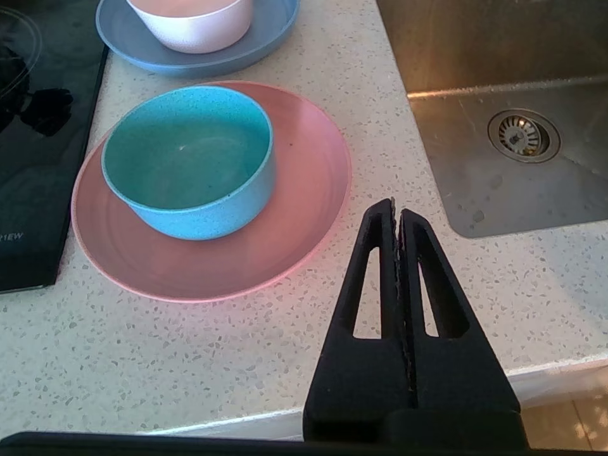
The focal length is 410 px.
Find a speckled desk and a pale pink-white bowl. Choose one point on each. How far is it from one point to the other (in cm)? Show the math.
Speckled desk: pixel (136, 354), depth: about 24.6 cm
Pale pink-white bowl: pixel (193, 28), depth: about 35.8 cm
Difference across the image: about 25.1 cm
Depth difference = 35.8 - 24.6 = 11.2 cm
Distance = sqrt(difference across the image^2 + depth difference^2) = sqrt(25.1^2 + 11.2^2) = 27.5 cm
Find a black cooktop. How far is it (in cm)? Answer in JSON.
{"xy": [4, 158], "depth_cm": 31.8}
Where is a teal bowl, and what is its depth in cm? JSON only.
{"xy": [189, 161], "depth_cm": 30.4}
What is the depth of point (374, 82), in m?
0.376
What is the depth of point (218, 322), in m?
0.258
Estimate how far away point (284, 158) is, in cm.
30.9
